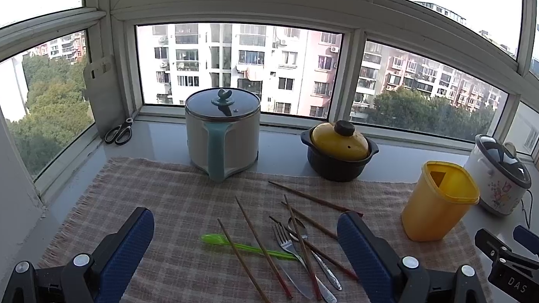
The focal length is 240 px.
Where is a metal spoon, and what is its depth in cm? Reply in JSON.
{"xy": [329, 273], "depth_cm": 33.4}
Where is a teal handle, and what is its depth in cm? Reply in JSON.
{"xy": [217, 130], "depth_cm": 43.9}
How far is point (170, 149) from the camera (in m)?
0.614
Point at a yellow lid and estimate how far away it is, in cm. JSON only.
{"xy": [337, 139], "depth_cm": 50.1}
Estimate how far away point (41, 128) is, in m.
0.442
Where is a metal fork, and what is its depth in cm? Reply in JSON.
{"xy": [281, 235], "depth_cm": 40.2}
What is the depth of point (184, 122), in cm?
74.0
